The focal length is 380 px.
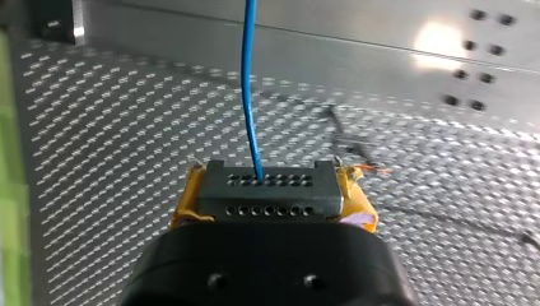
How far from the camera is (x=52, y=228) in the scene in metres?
0.520

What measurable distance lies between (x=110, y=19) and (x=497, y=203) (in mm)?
498

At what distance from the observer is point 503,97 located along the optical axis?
0.422 meters

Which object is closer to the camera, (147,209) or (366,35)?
(366,35)

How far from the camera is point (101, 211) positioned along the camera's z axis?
504 mm

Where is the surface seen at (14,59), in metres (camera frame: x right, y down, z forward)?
(-0.286, -0.110, 0.430)

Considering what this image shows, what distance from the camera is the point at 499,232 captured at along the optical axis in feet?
1.596

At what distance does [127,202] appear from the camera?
49.8 centimetres

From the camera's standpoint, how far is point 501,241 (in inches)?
19.34

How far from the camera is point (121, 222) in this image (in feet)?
1.673

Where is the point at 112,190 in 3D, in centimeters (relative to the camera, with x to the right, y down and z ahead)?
(-20.0, 4.3, 49.1)

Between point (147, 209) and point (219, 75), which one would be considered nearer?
point (219, 75)

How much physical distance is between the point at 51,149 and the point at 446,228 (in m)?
0.504

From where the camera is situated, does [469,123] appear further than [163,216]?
No

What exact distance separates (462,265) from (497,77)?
0.818 ft

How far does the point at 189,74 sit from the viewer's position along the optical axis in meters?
0.428

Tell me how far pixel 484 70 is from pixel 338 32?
0.163 meters
